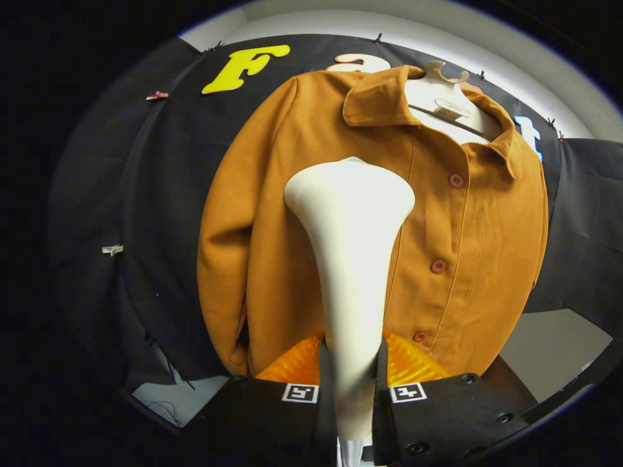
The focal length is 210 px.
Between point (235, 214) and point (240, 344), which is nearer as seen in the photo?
point (235, 214)

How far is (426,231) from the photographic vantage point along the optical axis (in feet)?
0.561

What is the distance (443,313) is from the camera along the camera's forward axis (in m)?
0.176

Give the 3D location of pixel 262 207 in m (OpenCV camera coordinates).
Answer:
(-0.042, -0.025, 0.175)

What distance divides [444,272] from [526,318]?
1.322 feet

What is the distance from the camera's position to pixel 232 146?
18.1 cm

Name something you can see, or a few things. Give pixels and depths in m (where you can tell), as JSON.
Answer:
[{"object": "small square black-and-white marker", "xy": [300, 394], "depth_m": 0.060}, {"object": "jacket", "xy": [261, 214], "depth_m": 0.175}, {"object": "garment steamer", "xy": [351, 259], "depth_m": 0.108}, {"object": "white hanger", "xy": [445, 97]}]

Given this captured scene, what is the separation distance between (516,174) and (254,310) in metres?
0.327

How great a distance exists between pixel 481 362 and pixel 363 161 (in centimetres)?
33.6

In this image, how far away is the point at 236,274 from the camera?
0.605ft

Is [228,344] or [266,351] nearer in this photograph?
[266,351]

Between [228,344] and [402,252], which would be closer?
[402,252]

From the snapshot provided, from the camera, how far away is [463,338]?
176mm

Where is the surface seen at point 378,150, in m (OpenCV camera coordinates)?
(0.055, -0.085, 0.168)

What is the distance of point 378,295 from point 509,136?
0.242m

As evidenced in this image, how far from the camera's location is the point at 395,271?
0.595ft

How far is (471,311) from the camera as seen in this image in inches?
6.82

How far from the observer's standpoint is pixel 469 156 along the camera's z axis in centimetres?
15.4
